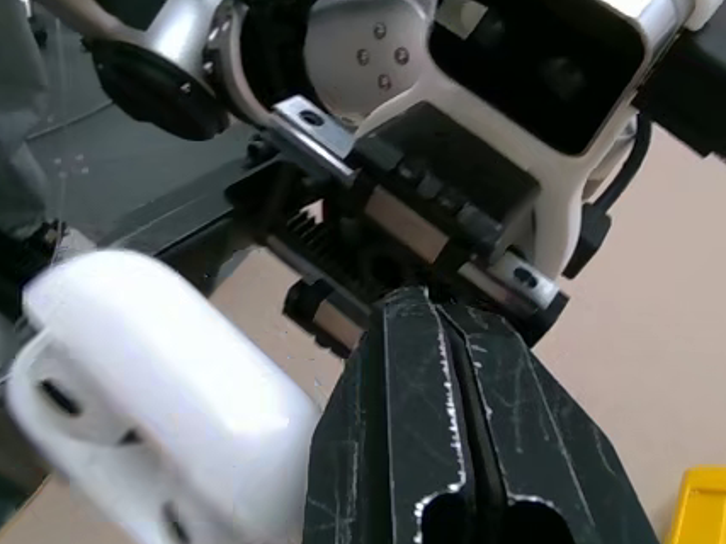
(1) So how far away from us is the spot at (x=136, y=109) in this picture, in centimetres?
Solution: 31.6 cm.
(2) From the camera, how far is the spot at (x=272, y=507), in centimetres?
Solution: 7.8 cm.
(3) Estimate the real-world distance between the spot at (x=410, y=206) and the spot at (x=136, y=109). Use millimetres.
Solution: 223 mm.
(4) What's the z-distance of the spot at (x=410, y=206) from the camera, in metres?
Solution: 0.135 m.
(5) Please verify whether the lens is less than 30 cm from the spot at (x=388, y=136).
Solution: Yes.
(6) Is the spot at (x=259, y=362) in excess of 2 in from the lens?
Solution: Yes.
